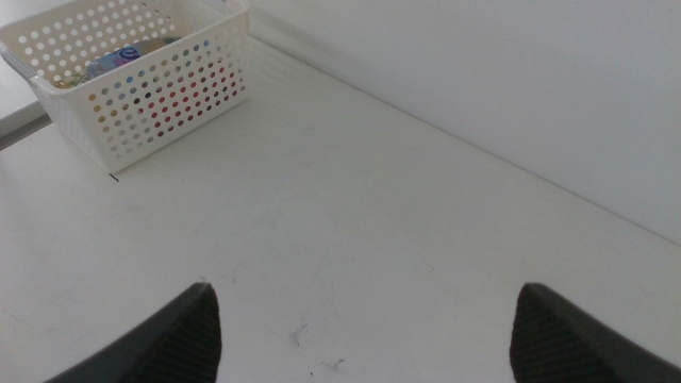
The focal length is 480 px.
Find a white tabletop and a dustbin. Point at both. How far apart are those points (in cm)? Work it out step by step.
White tabletop: at (351, 222), depth ≈ 57.8 cm
Dustbin: at (160, 90), depth ≈ 58.7 cm
Difference in the image plane ≈ 28.2 cm
Depth difference = 58.7 - 57.8 = 0.9 cm
Straight-line distance = √(difference in the image plane² + depth difference²) = √(28.2² + 0.9²) = 28.2 cm
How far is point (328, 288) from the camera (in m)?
0.516
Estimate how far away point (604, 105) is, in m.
0.528
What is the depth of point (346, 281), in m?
0.523
